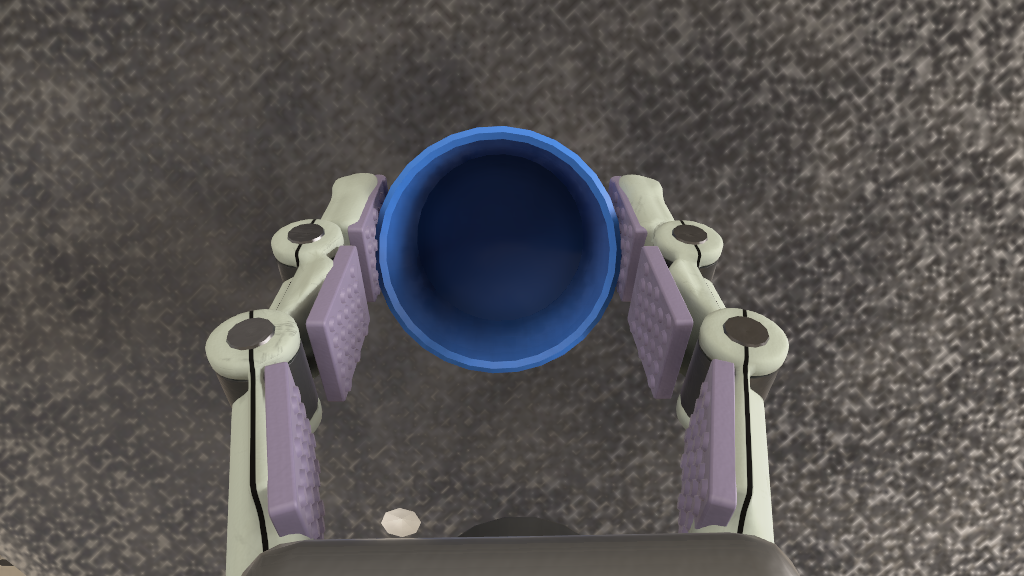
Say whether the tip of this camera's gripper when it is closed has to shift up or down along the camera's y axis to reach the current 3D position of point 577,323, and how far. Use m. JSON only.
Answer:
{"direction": "down", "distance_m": 0.021}

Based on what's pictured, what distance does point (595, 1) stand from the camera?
227 millimetres

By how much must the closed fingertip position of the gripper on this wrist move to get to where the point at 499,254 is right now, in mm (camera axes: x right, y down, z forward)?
(-1, 1, 43)

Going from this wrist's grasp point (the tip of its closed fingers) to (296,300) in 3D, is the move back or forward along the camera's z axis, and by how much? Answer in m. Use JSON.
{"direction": "back", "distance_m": 0.037}

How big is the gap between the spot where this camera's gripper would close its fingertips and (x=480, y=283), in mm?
46

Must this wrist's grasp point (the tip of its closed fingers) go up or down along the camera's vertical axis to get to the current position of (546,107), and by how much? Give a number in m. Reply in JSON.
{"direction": "up", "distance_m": 0.066}

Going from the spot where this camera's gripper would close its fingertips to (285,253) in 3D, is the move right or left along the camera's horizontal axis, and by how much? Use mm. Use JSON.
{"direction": "left", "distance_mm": 44}

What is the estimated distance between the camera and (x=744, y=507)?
0.07 meters

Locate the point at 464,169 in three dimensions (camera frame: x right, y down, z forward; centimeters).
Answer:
(-1.6, -3.9, 17.7)

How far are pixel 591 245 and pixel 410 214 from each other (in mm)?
55

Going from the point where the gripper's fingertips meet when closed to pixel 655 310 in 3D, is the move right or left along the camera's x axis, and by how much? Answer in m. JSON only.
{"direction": "right", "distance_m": 0.033}

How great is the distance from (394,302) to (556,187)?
7.2 cm

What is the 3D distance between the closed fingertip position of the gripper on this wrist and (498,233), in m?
0.04

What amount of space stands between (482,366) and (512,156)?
74mm

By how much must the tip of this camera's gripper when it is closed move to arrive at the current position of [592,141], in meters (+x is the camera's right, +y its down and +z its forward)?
(0.038, -0.052, 0.097)

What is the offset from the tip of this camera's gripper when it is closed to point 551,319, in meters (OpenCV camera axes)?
(0.015, 0.022, 0.026)

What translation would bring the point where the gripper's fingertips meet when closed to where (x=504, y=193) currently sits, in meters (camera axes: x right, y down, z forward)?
(0.001, -0.019, 0.039)

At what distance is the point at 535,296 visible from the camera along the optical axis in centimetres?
18.5

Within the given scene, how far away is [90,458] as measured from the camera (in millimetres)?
256

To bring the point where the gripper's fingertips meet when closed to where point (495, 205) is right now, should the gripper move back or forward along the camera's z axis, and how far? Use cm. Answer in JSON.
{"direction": "forward", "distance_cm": 4.0}
